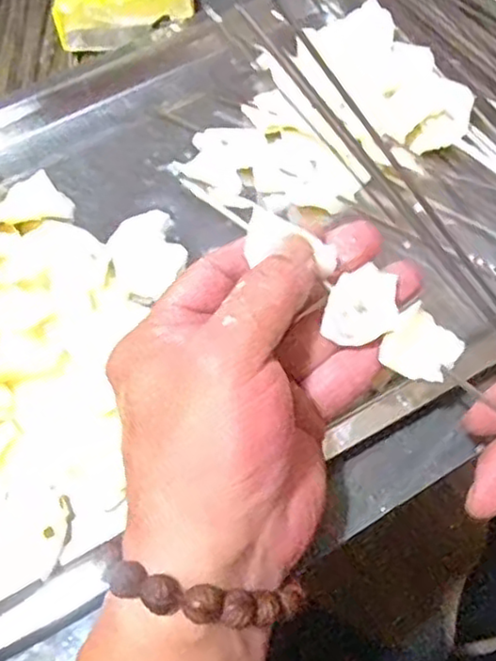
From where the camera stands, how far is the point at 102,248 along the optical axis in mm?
367

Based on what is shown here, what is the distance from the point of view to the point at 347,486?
1.001 feet

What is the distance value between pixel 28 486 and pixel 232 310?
0.143 meters

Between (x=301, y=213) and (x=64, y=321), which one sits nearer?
(x=64, y=321)

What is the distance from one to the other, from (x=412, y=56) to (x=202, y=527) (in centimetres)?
30.5

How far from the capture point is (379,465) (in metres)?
0.309

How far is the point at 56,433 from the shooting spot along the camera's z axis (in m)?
0.318

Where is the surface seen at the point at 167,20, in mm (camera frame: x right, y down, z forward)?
(-51, -196, 430)

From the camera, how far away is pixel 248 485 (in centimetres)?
22.2

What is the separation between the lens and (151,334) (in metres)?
0.258

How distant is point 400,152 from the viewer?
36.7 cm

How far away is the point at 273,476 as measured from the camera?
228 millimetres

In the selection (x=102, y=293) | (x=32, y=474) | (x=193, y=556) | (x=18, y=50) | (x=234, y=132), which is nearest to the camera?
(x=193, y=556)

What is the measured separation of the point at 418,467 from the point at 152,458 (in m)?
0.142

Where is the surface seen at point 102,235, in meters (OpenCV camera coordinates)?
(-0.080, -0.052, 0.375)

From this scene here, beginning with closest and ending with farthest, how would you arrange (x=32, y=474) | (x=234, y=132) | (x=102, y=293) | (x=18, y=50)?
(x=32, y=474)
(x=102, y=293)
(x=234, y=132)
(x=18, y=50)

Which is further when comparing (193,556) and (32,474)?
(32,474)

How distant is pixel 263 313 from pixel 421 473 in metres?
0.125

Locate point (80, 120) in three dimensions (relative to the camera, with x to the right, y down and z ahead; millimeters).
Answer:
(-102, -128, 418)

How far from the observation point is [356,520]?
30.0cm

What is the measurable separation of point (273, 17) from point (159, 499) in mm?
326

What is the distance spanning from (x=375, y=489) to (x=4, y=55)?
1.182 feet

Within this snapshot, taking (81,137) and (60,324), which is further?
(81,137)
